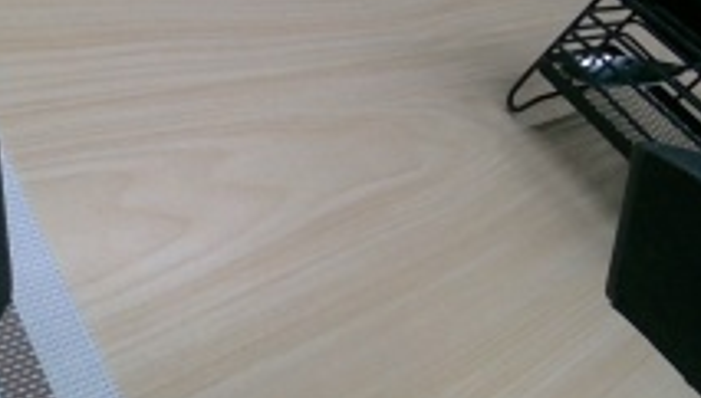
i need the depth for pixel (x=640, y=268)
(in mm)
The camera is separated from pixel (x=640, y=268) by 100 mm.

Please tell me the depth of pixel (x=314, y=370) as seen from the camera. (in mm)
In camera coordinates, pixel (x=314, y=370) has a depth of 208 mm.

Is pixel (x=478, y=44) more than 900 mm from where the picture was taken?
no

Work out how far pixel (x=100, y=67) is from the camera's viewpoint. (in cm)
Along the camera's viewing axis, pixel (x=100, y=67) is 24.1 cm out.

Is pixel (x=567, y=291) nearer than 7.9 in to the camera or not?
no

